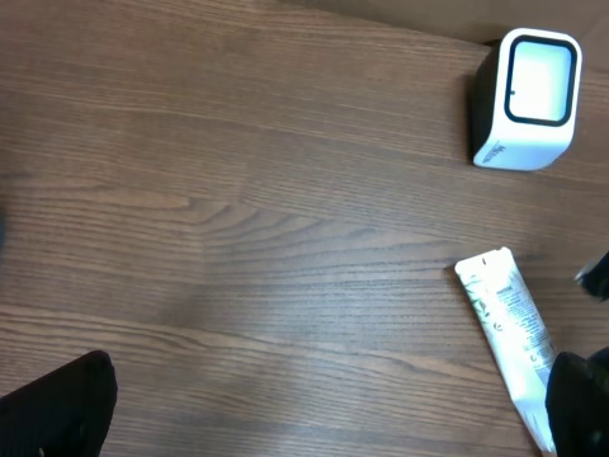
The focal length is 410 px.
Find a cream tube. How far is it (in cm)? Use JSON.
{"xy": [519, 340], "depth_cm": 40.8}
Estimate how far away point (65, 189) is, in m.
0.389
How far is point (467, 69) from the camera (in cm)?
49.3
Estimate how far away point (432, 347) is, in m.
0.401
